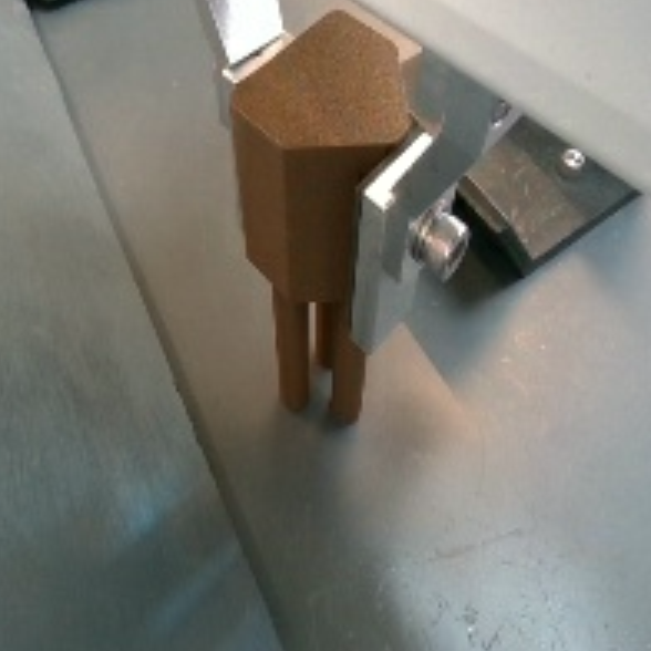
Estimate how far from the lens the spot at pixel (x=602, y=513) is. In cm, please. The spot at pixel (x=602, y=513) sits 18.0 cm from the camera.
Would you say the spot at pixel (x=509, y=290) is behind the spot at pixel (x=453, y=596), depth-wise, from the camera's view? Yep.
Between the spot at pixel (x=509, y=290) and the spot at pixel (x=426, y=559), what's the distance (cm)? The spot at pixel (x=509, y=290) and the spot at pixel (x=426, y=559) sit about 9.9 cm from each other.
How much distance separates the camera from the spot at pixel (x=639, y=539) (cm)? Along the camera's viewing axis, the spot at pixel (x=639, y=539) is 17.6 cm out.
